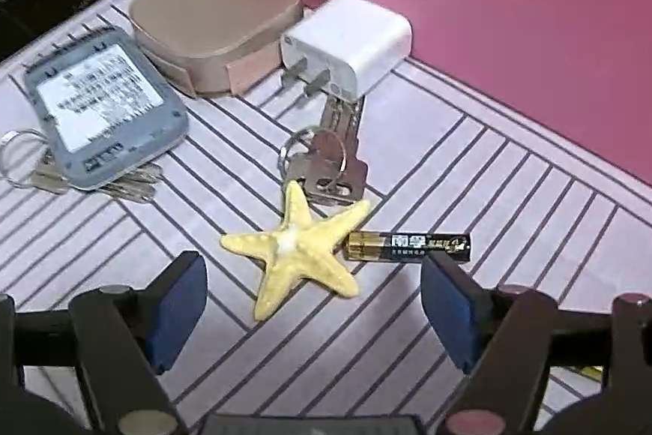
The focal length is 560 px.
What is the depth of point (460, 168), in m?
0.225
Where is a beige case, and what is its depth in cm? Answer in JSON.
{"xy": [216, 15], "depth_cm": 25.7}
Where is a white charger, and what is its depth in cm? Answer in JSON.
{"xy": [348, 45], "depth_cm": 24.0}
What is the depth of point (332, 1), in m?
0.264
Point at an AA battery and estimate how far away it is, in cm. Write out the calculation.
Location: (411, 245)
Edges: (339, 245), (470, 248)
Size in the image = sqrt((470 - 339)^2 + (248 - 245)^2) = 131 px
Actual size ≈ 4.8 cm
Depth = focal length * actual size / size in the image = 560 * 4.8 / 131 = 20.5 cm
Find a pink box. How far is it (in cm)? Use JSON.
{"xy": [527, 0], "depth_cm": 19.8}
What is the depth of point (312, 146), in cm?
23.2
